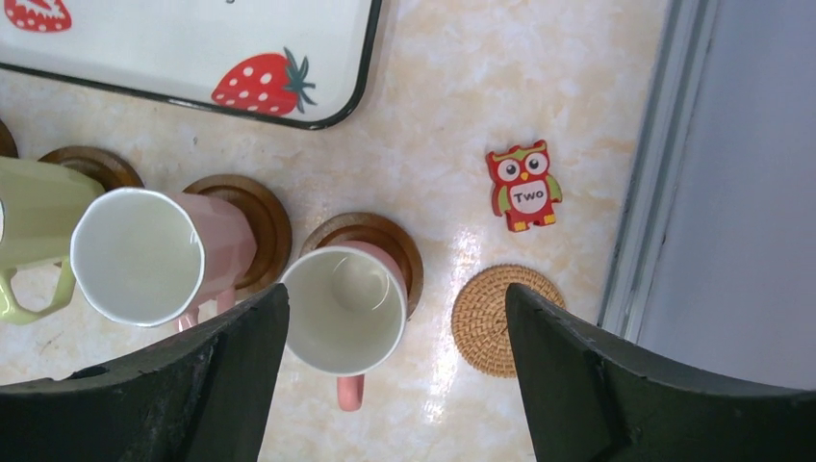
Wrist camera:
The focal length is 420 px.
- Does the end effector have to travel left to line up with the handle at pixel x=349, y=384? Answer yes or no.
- yes
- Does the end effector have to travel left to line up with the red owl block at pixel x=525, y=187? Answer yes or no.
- no
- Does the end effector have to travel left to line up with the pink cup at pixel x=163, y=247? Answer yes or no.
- yes
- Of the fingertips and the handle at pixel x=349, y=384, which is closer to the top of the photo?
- The fingertips are closer to the top edge than the handle at pixel x=349, y=384.
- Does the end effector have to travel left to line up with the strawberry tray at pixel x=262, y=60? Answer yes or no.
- yes
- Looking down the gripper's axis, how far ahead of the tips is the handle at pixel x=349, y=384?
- Around 2.0 centimeters forward.
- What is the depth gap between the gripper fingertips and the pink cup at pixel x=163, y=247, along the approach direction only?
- 9.6 centimeters ahead.
